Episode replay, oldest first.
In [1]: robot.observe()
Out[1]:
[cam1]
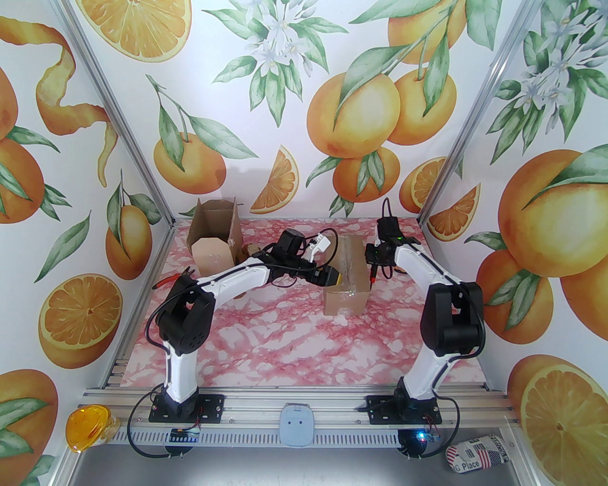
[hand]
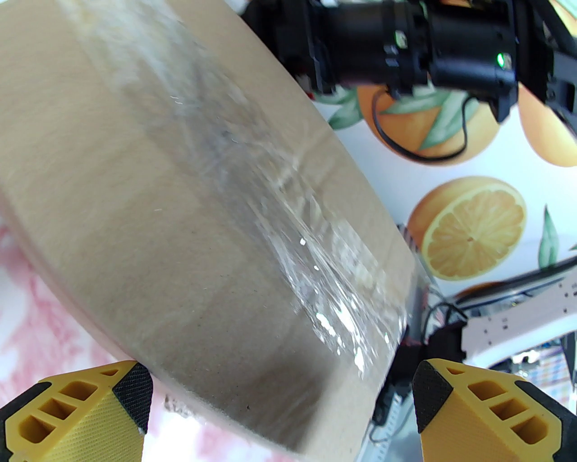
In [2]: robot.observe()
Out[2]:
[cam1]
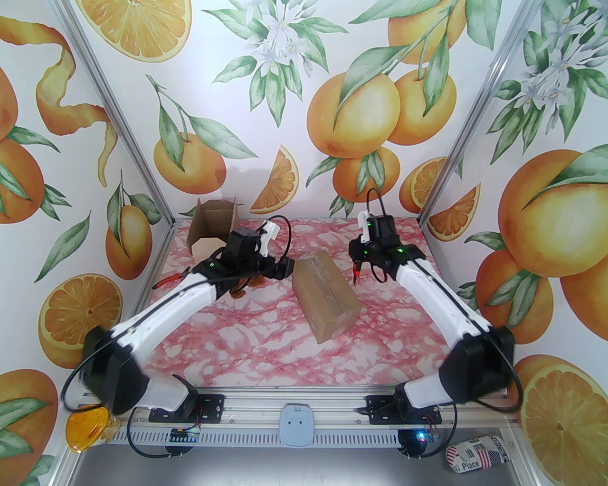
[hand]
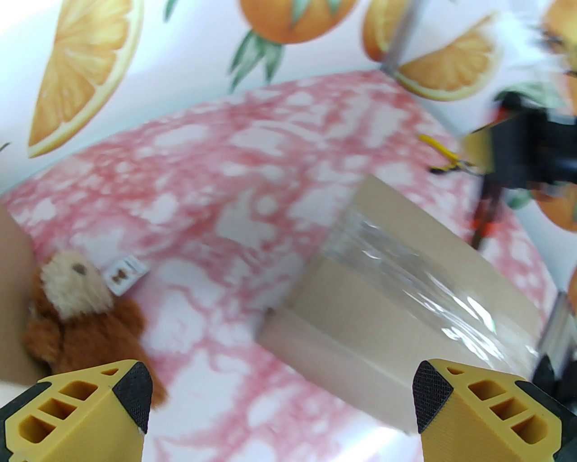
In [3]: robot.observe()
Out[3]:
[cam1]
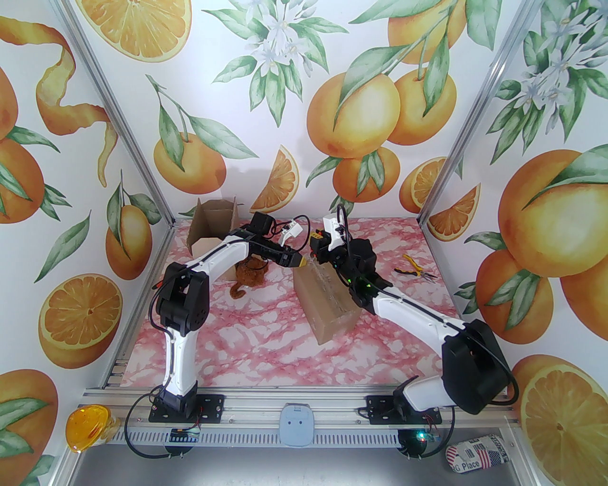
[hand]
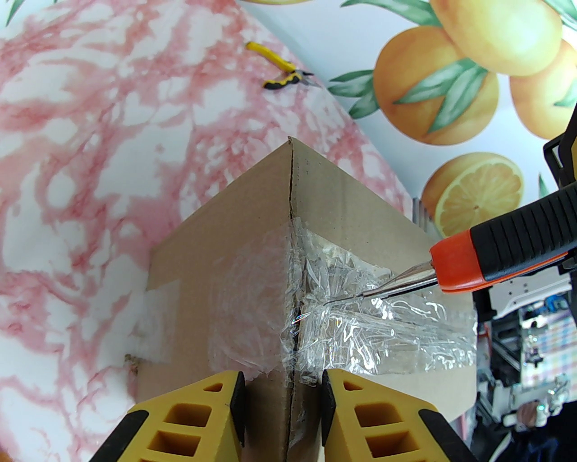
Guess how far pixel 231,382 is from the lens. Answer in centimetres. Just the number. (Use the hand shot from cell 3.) 7.8
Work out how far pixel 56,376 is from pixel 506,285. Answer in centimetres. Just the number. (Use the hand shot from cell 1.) 83.1
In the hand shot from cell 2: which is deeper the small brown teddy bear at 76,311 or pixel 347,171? pixel 347,171
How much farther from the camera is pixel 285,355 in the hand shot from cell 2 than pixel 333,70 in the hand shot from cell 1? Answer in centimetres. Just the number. 12.7
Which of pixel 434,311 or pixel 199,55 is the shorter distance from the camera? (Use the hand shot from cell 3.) pixel 434,311
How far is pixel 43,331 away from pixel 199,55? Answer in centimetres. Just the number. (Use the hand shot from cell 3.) 35.6
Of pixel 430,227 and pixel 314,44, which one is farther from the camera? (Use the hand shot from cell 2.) pixel 314,44
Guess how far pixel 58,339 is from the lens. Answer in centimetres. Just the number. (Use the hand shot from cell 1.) 15.8
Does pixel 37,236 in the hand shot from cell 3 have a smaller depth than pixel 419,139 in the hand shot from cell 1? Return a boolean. True
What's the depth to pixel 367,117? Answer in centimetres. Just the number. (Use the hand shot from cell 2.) 53.4
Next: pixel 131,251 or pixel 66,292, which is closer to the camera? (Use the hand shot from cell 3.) pixel 66,292
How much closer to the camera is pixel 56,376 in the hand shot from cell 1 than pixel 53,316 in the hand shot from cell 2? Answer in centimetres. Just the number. 13.5
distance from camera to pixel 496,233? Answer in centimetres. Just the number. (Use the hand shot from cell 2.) 46.8
